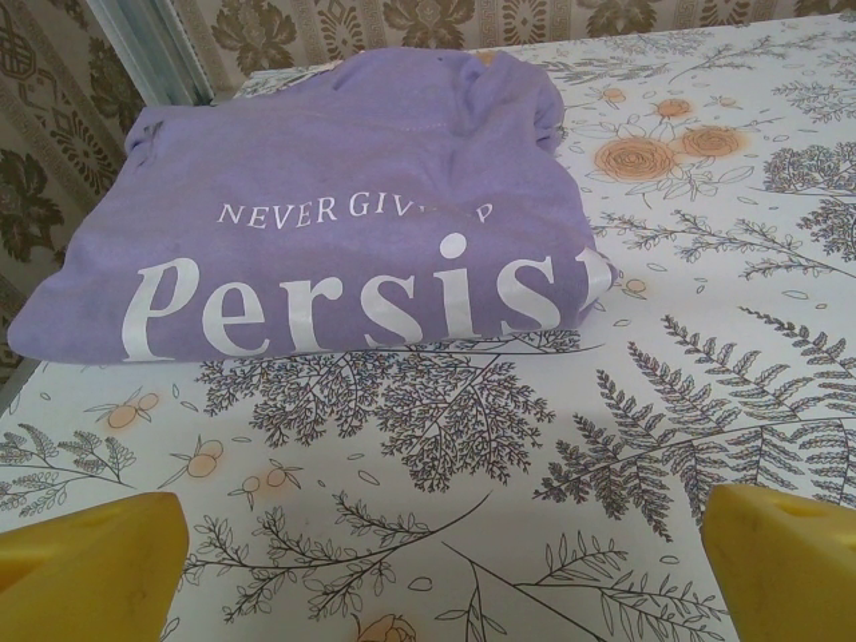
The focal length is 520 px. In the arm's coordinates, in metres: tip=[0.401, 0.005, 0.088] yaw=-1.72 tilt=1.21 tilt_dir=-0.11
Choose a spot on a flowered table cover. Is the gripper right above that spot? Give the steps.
Flowered table cover: at (479, 491)
Spot straight below the gripper: (474, 617)
Gap right in the picture: about 0.005 m
Gap up in the picture: about 0.036 m
Picture right, in the arm's axes = (cos(yaw), sin(yaw)) = (cos(-1.72), sin(-1.72)) = (-0.149, -0.989)
Picture up, in the arm's axes = (-sin(yaw), cos(yaw)) = (0.989, -0.149)
Move = gap right * picture right + gap up * picture up = 0.005 * (-0.149, -0.989) + 0.036 * (0.989, -0.149) = (0.035, -0.010) m
New position = tip + move = (0.401, 0.005) + (0.035, -0.010) = (0.436, -0.005) m
Length of the move = sqrt(0.035^2 + (-0.010)^2) = 0.036 m
Lined up (within 0.02 m)? 0.036 >= 0.02, so no
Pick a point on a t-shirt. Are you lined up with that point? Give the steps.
T-shirt: at (384, 201)
Spot straight below the gripper: (474, 617)
Gap right in the picture: about -0.023 m
Gap up in the picture: about 0.137 m
Picture right, in the arm's axes = (cos(yaw), sin(yaw)) = (cos(-1.72), sin(-1.72)) = (-0.149, -0.989)
Picture up, in the arm's axes = (-sin(yaw), cos(yaw)) = (0.989, -0.149)
Move = gap right * picture right + gap up * picture up = -0.023 * (-0.149, -0.989) + 0.137 * (0.989, -0.149) = (0.139, 0.002) m
New position = tip + move = (0.401, 0.005) + (0.139, 0.002) = (0.540, 0.007) m
Length of the move = sqrt(0.139^2 + 0.002^2) = 0.139 m
Lined up (within 0.02 m)? 0.139 >= 0.02, so no
